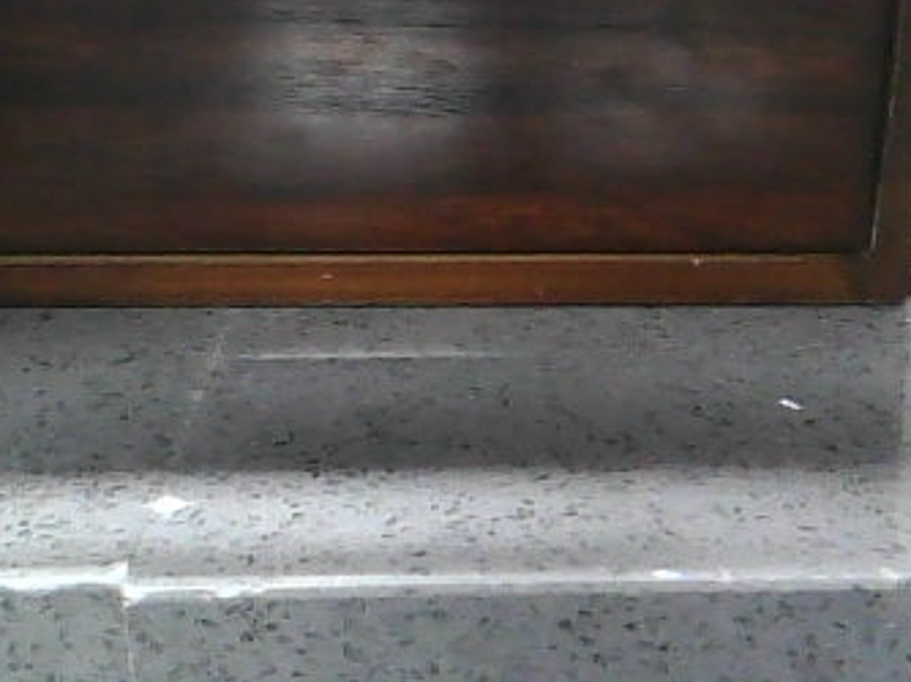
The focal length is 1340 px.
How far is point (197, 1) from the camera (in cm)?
31.7
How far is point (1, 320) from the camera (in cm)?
34.4
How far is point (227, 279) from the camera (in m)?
0.343
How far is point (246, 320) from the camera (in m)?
0.344
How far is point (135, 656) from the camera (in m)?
0.242
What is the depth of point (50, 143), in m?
0.330
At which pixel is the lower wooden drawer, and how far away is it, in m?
(511, 83), 0.327 m
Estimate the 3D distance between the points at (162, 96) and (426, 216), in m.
0.071
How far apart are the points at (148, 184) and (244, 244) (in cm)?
2.8
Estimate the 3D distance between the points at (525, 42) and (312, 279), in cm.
8.1
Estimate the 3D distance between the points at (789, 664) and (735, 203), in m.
0.132
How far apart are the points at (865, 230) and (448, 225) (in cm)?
10.5
